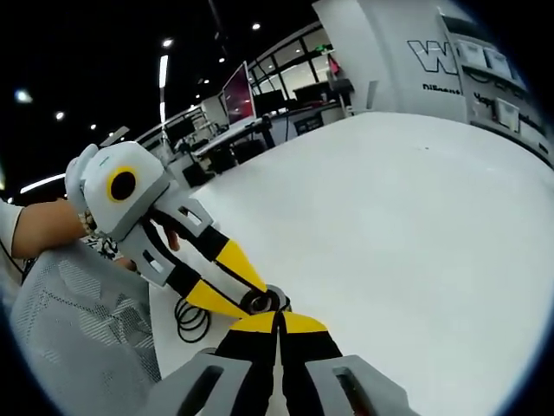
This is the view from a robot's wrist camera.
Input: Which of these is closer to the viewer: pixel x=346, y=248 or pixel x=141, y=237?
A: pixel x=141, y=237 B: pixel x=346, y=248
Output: A: pixel x=141, y=237
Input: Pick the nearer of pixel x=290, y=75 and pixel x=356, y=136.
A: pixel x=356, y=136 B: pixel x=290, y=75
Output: A: pixel x=356, y=136
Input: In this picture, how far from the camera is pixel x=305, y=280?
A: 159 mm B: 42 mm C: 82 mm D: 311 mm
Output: A: 159 mm
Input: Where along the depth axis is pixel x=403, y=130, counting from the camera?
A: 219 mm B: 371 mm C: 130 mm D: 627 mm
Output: B: 371 mm
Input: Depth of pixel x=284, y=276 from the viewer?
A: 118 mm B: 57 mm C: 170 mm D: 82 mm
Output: C: 170 mm
